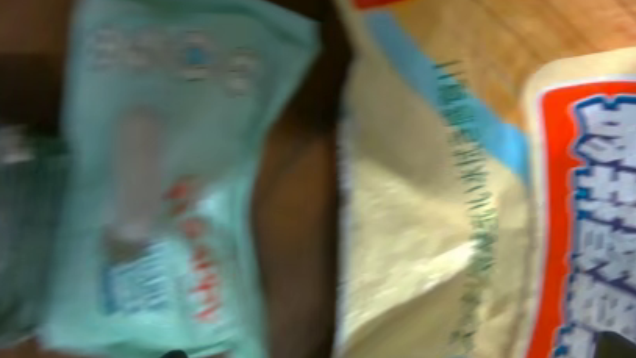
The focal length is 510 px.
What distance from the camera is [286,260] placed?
0.181 m

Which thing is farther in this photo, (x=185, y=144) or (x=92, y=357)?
(x=92, y=357)

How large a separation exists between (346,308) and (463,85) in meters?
0.083

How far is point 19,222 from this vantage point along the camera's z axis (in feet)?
0.533

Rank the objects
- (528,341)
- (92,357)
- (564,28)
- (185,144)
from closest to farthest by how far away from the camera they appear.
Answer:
(564,28) < (528,341) < (185,144) < (92,357)

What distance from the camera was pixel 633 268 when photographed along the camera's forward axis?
0.114 m

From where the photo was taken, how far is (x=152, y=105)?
0.520ft

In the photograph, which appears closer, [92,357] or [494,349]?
[494,349]

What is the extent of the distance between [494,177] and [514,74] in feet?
0.098

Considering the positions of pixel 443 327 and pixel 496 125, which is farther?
pixel 443 327

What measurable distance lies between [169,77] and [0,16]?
0.240ft

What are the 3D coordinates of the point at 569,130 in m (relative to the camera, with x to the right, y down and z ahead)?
(0.061, -0.012, 0.118)

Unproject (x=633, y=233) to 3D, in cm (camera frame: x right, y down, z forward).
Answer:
(7.7, 1.3, 11.4)

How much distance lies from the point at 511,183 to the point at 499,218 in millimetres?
13

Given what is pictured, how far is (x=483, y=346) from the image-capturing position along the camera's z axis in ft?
0.459

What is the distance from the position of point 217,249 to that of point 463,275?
0.077m

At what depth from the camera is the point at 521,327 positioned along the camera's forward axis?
0.137m

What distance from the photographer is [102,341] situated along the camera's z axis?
0.171m

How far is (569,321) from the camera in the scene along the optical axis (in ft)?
0.419

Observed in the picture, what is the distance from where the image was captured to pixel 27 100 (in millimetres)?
187

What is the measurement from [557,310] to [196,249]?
108 mm

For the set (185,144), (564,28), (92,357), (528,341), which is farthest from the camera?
(92,357)

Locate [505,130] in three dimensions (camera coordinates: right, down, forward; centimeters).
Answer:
(4.8, -1.2, 12.5)
